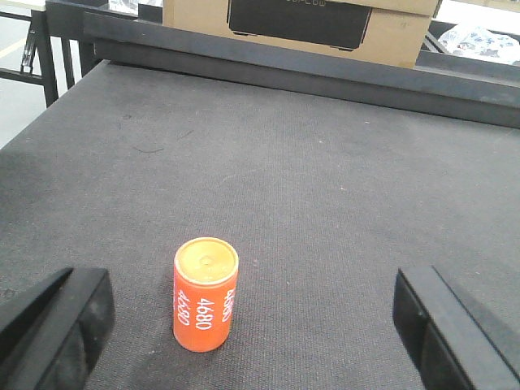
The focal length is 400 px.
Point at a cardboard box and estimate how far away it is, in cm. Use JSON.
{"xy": [382, 32], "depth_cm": 72.2}
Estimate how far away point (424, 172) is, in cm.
59.1
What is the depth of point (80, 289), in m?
0.097
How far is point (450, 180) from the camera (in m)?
0.582
